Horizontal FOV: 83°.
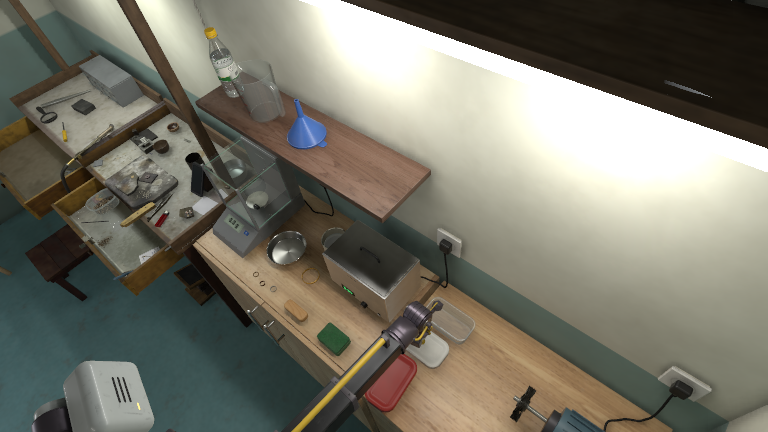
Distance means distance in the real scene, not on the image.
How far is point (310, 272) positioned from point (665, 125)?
1.297m

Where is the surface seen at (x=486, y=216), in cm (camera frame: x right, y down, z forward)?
(26.1, 0.1, 111.7)

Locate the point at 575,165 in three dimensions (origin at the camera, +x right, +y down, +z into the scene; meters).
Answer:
(0.358, -0.094, 0.821)

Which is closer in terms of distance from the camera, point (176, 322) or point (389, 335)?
point (389, 335)

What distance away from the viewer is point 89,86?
2537 millimetres

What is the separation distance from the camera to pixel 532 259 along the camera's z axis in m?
1.108

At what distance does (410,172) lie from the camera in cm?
114.0

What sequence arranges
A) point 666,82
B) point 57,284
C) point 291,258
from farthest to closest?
point 57,284, point 291,258, point 666,82

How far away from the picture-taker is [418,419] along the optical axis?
1.268 meters

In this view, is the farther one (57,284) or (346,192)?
(57,284)

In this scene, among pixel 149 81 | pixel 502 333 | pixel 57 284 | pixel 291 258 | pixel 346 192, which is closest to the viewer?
pixel 346 192

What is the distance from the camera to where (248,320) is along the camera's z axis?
2347 mm

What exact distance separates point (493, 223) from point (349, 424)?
138.0cm

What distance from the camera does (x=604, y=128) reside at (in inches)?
28.71

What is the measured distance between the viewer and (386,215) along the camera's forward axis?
42.07 inches

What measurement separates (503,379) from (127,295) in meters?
2.241

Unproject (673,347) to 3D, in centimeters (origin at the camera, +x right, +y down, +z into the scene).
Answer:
(64.3, 29.2, 97.4)

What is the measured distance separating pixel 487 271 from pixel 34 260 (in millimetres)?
2510

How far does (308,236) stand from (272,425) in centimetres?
99.2

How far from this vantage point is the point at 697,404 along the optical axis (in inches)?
41.39

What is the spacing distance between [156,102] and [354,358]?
183.0cm

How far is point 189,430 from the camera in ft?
6.805

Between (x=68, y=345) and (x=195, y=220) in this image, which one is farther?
(x=68, y=345)
